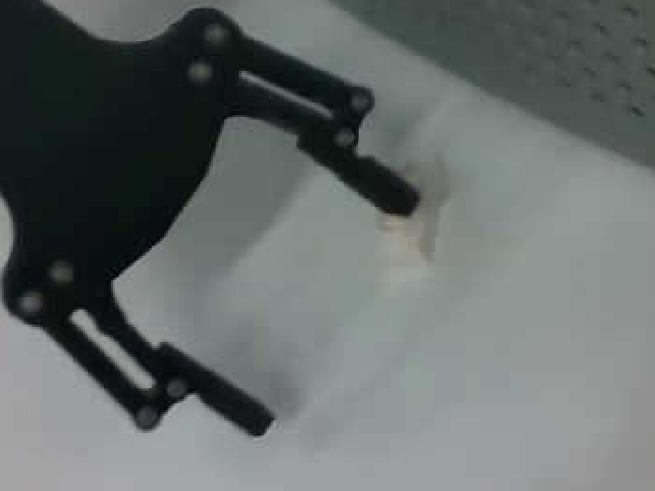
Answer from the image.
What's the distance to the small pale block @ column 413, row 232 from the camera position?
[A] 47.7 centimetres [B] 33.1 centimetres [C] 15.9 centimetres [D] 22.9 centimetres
[B]
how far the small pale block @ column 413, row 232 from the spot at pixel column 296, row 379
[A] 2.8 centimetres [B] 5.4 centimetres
[B]
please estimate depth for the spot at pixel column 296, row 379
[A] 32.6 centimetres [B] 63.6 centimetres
[A]
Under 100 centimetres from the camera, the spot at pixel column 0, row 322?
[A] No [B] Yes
[B]
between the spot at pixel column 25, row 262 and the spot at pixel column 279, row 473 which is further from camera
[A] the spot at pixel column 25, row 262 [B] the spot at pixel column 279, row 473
[B]
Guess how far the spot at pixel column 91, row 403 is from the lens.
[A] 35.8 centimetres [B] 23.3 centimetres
[A]
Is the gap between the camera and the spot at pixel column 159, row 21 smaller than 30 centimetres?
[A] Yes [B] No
[B]
